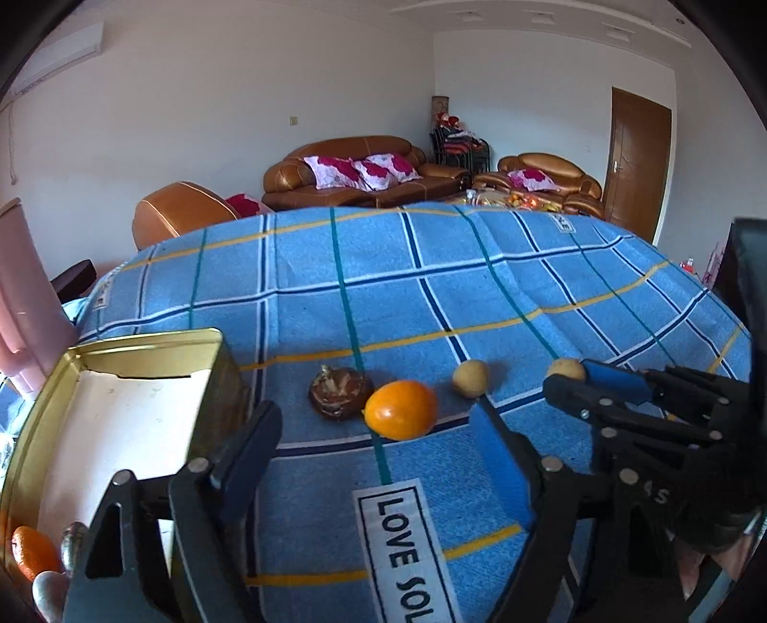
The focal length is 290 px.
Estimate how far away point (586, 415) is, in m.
0.112
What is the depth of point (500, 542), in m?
0.109
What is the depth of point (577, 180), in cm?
248.1
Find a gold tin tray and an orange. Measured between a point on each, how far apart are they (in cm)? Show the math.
Gold tin tray: pixel (180, 353), depth ~ 18.4 cm
Orange: pixel (400, 411), depth ~ 15.1 cm
Difference in the image plane ~ 16.1 cm
Depth difference = 18.4 - 15.1 = 3.3 cm
Distance = sqrt(difference in the image plane**2 + depth difference**2) = sqrt(16.1**2 + 3.3**2) = 16.4 cm
